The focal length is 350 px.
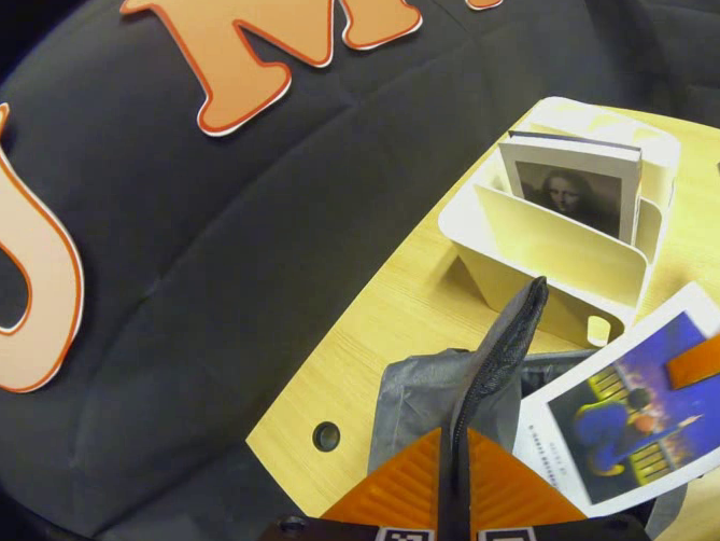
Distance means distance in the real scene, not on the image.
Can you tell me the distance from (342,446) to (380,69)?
0.64 meters

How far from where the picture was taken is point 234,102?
0.33m

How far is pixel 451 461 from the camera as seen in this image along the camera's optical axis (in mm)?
102

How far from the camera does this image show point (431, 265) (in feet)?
1.99

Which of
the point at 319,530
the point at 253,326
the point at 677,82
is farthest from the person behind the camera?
the point at 677,82

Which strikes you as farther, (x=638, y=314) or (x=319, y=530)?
(x=638, y=314)

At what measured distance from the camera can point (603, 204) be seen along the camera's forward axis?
30.4 cm

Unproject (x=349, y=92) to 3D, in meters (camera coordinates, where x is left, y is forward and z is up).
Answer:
(0.030, 0.419, 0.277)

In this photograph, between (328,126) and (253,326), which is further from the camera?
(253,326)

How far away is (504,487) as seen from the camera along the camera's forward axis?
0.08 m

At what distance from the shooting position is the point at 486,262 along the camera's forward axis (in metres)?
0.37

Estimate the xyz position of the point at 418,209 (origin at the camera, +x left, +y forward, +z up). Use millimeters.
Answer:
(-110, 656, 136)

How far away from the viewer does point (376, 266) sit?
0.65 metres

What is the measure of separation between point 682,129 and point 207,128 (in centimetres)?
95.1

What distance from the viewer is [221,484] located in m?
0.53

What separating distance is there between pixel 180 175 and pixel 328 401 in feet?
1.45

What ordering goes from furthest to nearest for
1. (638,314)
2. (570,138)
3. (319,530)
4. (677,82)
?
(677,82)
(638,314)
(570,138)
(319,530)

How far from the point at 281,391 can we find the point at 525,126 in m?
0.67

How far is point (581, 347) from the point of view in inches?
14.83

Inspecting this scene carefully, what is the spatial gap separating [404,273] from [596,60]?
84.6 centimetres

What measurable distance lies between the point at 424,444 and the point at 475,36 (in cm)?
72.8

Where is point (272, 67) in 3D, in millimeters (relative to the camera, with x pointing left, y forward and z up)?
(119, 329, 264)

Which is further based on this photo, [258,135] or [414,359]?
[414,359]
